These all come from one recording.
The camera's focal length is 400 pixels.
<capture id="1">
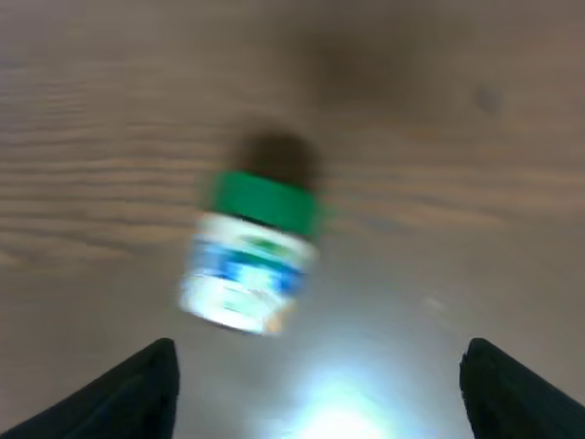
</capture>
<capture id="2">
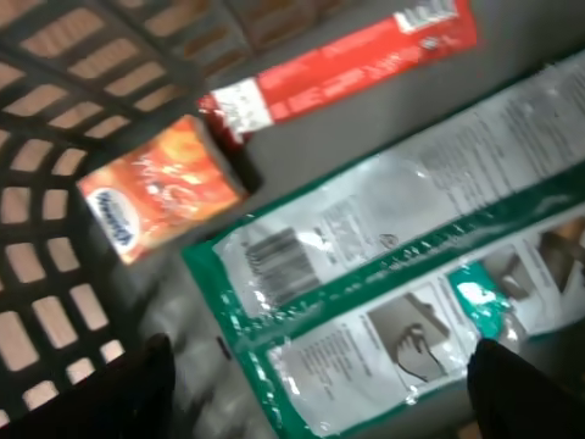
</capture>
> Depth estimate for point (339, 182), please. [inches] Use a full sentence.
Relative to the camera, point (339, 182) sits at a depth of 9 inches.
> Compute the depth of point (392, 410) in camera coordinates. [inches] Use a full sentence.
From the viewpoint of this photo, point (392, 410) is 9 inches away.
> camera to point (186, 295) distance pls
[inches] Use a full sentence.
Measured from the camera, point (186, 295) is 9 inches away.
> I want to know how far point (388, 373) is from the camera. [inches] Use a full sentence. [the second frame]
The depth of point (388, 373) is 9 inches.
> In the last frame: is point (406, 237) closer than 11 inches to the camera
Yes
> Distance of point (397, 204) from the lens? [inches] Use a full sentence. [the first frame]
Point (397, 204) is at a depth of 11 inches.
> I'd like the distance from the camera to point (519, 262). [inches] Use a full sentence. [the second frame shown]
The estimated depth of point (519, 262) from the camera is 8 inches.
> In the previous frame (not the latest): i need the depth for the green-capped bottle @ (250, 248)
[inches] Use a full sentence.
The estimated depth of the green-capped bottle @ (250, 248) from the camera is 9 inches.
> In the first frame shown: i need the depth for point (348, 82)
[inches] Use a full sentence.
Point (348, 82) appears at a camera distance of 11 inches.
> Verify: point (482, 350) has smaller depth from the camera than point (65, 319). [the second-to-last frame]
Yes
